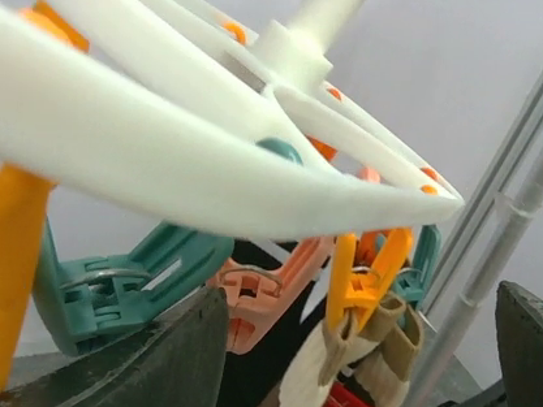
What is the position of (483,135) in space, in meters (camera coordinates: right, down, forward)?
(0.296, -0.096, 0.756)

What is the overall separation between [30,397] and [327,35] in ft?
0.442

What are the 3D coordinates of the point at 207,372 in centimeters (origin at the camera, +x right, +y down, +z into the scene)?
(-1.4, 3.9, 13.2)

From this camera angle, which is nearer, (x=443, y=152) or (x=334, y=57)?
(x=334, y=57)

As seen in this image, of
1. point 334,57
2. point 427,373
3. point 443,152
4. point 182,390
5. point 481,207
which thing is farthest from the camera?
point 481,207

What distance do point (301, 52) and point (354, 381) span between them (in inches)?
7.56

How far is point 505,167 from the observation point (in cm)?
77.7

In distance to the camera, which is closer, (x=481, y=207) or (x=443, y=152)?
(x=443, y=152)

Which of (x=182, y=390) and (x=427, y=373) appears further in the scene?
(x=427, y=373)

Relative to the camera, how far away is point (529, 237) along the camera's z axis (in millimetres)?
755

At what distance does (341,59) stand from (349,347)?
1.381ft

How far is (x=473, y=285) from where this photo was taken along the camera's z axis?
0.478 meters

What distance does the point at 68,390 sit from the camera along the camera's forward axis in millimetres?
86

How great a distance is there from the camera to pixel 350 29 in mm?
584

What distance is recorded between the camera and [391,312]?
0.809 feet

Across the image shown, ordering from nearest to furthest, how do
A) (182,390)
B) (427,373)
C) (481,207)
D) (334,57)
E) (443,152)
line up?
(182,390) < (427,373) < (334,57) < (443,152) < (481,207)

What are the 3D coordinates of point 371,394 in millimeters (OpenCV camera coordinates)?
(54, 104, 296)

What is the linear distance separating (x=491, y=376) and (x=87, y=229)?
58.9 cm

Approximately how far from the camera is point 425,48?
24.88 inches

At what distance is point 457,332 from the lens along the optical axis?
50.3 cm

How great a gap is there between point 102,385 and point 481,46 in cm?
67.3

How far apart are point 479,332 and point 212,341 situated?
0.779 m

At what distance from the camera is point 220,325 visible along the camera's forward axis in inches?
5.61
